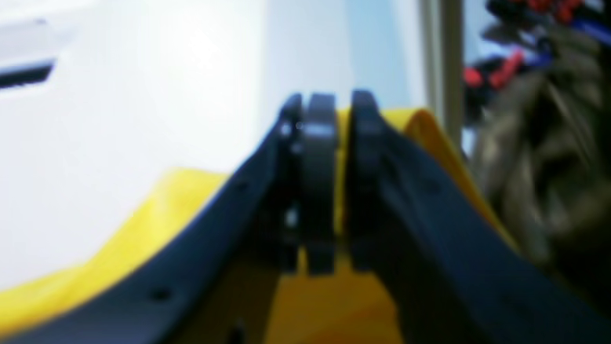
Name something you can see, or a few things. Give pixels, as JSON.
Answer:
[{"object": "shirt", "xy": [29, 305]}]

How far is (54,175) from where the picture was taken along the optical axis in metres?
0.505

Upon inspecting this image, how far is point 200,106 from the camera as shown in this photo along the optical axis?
509 mm

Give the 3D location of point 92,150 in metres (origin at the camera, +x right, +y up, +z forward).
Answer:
(-0.244, 0.026, 0.512)

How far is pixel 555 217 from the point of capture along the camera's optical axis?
25.6 centimetres

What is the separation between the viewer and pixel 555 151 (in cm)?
26.8

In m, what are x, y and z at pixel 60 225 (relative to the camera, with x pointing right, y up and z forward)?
(-0.249, -0.054, 0.462)

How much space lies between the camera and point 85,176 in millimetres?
492

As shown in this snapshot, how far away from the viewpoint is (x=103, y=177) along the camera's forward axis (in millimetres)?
484

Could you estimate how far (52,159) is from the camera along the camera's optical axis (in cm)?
51.9

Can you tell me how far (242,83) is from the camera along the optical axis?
51.5cm

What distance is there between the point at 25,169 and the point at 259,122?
0.282 meters
